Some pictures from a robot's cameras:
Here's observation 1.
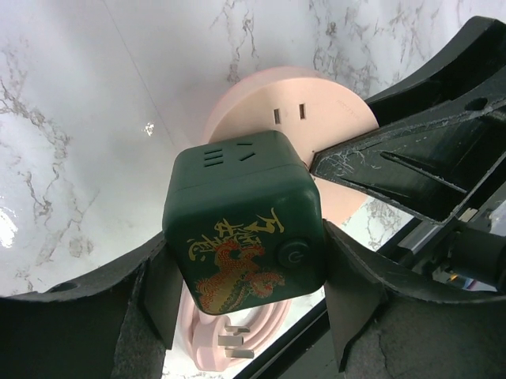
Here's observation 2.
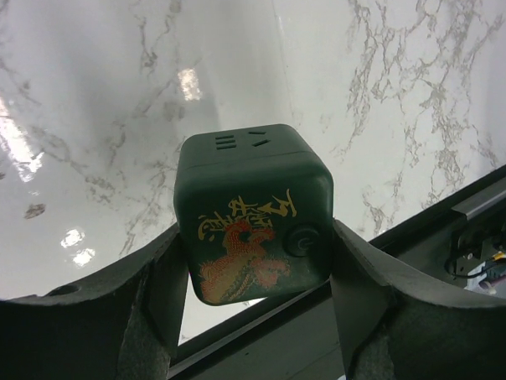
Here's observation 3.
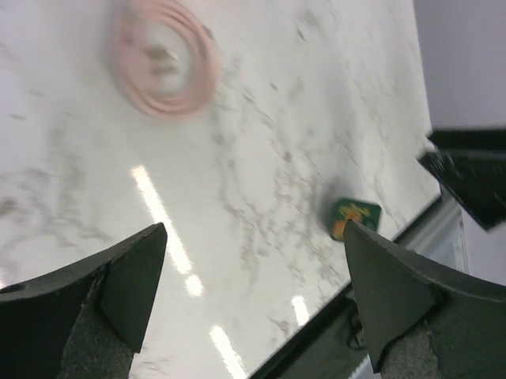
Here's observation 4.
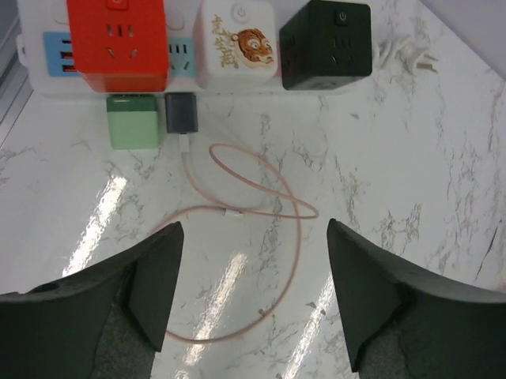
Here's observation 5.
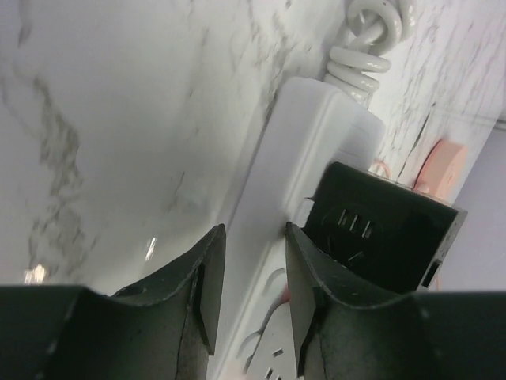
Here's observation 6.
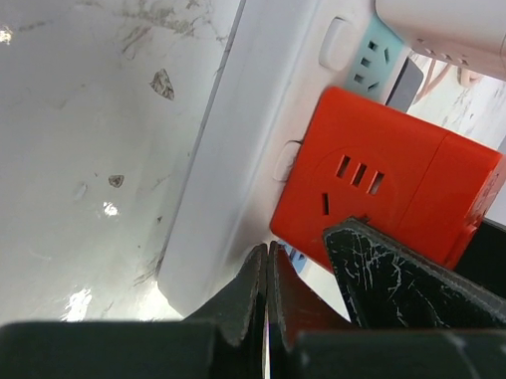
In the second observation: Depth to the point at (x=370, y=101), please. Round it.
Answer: 26cm
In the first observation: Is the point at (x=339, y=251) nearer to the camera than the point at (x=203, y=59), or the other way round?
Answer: the point at (x=339, y=251)
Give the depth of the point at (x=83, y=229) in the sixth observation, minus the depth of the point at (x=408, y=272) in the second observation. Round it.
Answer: 4cm
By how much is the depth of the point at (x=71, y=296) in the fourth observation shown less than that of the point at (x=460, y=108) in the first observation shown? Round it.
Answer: 8cm
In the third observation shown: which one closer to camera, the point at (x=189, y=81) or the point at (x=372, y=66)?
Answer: the point at (x=189, y=81)
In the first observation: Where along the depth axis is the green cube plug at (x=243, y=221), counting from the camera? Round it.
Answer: 10cm
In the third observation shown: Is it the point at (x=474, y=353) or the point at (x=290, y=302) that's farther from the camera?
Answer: the point at (x=290, y=302)
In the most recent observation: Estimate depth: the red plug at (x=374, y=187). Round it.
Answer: 12cm
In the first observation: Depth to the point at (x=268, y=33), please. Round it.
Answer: 22cm
